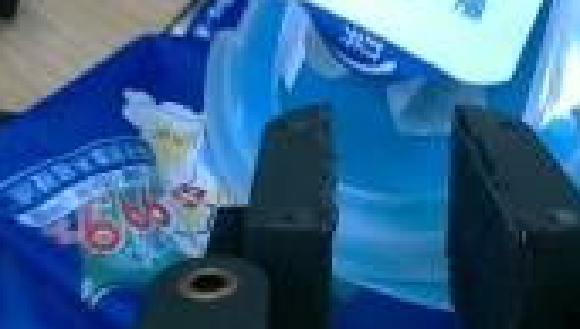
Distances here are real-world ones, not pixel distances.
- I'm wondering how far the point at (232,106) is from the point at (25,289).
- About 5.3 cm.
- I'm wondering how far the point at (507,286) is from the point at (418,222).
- About 5.6 cm.
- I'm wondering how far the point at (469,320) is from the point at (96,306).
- About 7.5 cm.
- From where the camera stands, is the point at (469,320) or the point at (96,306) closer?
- The point at (469,320).
